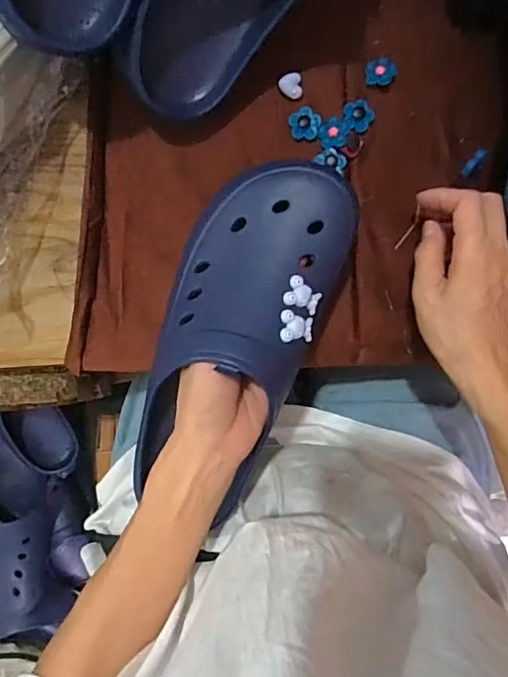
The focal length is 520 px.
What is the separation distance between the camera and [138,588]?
333mm

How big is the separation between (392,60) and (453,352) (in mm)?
242

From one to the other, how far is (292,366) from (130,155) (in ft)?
0.726

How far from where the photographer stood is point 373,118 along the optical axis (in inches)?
16.48

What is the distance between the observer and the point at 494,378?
0.344m

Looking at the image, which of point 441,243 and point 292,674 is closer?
point 292,674

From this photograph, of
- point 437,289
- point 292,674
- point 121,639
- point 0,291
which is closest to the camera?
point 292,674

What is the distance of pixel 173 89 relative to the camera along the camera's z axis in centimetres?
38.2

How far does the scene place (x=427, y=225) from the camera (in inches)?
15.24

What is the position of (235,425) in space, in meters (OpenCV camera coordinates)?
(-0.012, 0.057, 0.338)

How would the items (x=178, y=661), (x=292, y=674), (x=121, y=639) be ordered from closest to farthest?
(x=292, y=674)
(x=178, y=661)
(x=121, y=639)

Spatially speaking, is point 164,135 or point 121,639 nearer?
point 121,639

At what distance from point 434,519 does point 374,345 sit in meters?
0.173

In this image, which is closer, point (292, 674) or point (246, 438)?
point (292, 674)

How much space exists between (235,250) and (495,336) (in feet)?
0.611

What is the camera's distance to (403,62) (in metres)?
0.427

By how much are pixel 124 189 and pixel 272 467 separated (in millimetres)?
263

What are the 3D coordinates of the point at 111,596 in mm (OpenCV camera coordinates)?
(-91, 165, 331)

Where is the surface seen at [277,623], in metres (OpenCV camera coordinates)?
(0.012, 0.138, 0.251)

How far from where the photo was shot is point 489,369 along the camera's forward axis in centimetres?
34.3

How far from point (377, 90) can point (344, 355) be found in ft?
0.716

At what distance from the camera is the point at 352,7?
1.390 ft

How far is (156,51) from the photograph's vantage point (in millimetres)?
369
